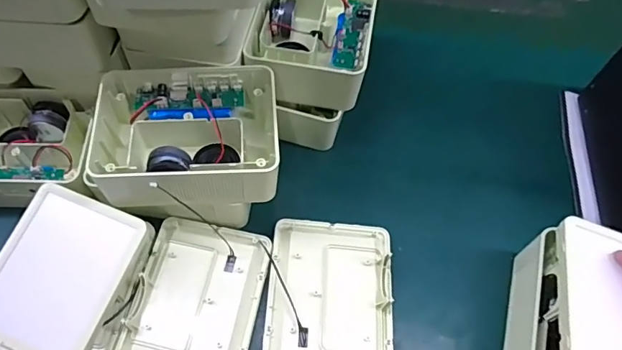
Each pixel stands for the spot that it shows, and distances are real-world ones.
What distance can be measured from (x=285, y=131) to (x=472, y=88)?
0.216m

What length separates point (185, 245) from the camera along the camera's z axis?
1.209 ft

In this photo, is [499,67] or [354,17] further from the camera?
[499,67]

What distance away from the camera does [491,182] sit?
1.473ft

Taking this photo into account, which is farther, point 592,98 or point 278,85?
point 592,98

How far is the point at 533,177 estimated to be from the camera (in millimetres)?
455

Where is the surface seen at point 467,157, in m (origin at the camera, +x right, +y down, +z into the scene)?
(0.150, -0.016, 0.463)

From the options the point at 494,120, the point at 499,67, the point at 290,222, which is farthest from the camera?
the point at 499,67

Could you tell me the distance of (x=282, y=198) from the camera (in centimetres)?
41.0

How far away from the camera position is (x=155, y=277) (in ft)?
1.153

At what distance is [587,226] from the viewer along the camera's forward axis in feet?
1.166

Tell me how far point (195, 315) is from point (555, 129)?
396 mm

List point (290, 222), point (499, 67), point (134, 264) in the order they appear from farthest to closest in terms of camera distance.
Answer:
point (499, 67) → point (290, 222) → point (134, 264)

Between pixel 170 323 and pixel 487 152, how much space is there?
1.117 ft

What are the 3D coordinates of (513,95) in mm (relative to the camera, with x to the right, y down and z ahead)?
(212, -83, 514)

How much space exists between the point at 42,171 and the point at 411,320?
342mm

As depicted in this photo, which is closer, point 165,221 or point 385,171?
point 165,221

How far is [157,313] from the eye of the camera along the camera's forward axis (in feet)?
1.106

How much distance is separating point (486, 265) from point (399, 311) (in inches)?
3.47

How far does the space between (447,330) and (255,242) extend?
0.171m

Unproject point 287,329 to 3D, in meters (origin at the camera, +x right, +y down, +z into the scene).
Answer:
(-0.019, 0.121, 0.343)

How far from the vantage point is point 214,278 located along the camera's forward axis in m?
0.356

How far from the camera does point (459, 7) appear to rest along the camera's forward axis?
1.954 ft
